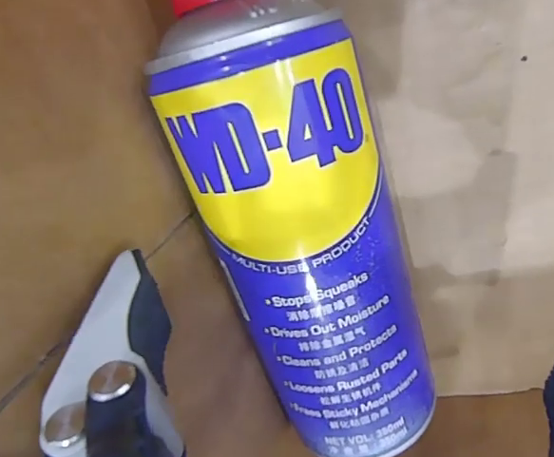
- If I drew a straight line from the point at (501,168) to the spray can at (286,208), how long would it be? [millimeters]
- Approximately 95 millimeters.
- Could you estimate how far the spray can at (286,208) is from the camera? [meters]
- Approximately 0.130 meters.
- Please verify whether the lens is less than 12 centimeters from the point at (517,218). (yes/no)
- No.
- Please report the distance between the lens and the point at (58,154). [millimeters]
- Approximately 116 millimeters.
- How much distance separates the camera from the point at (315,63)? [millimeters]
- Approximately 121 millimeters.
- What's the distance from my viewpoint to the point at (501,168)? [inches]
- Approximately 6.6 inches.
